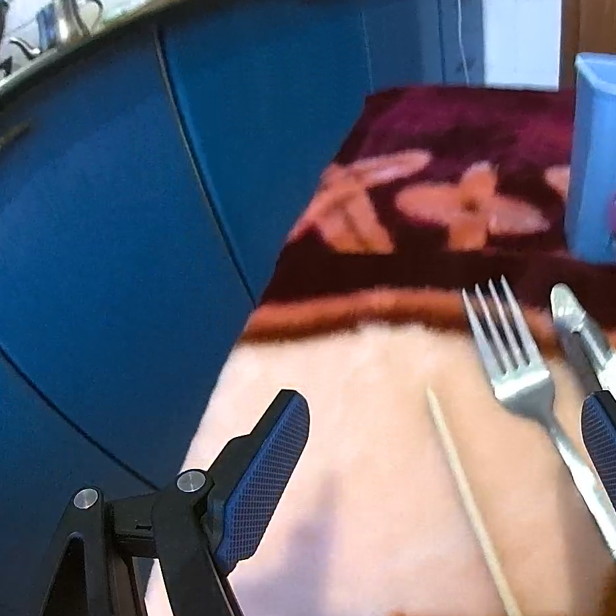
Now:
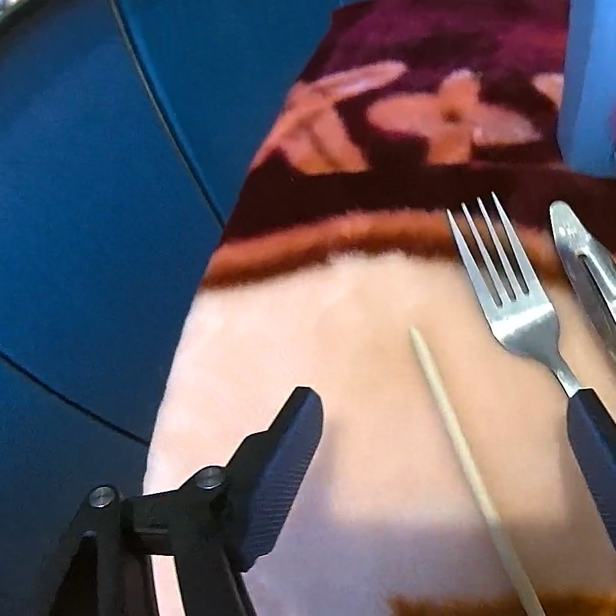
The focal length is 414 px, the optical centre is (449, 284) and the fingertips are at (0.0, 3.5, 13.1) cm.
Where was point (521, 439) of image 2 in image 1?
[517, 483]
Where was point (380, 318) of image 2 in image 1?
[400, 377]
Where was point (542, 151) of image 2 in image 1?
[549, 240]
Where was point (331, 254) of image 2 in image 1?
[359, 322]
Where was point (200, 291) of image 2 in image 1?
[238, 345]
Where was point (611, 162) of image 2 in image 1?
[609, 249]
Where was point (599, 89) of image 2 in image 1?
[597, 185]
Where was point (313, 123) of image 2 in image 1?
[346, 204]
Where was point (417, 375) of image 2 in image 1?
[429, 426]
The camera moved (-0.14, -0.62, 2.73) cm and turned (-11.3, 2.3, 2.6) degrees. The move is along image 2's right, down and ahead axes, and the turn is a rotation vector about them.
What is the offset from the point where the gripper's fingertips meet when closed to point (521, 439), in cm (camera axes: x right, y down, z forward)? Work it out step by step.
In image 1: (517, 483)
Lens distortion: too large to triangulate
Estimated depth ≈ 12.9 cm
Right of the camera ≈ 2.4 cm
Down from the camera ≈ 5.1 cm
Offset = (right, down, depth) − fingertips = (2.4, 5.1, 12.9) − (0.0, 3.5, 13.1) = (2.4, 1.6, -0.2) cm
Between the fingers? maybe
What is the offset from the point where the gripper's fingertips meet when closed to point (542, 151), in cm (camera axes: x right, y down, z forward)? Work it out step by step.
In image 1: (549, 240)
Lens distortion: too large to triangulate
Estimated depth ≈ 23.2 cm
Right of the camera ≈ 5.5 cm
Down from the camera ≈ -7.9 cm
Offset = (right, down, depth) − fingertips = (5.5, -7.9, 23.2) − (0.0, 3.5, 13.1) = (5.5, -11.4, 10.1) cm
Between the fingers? no
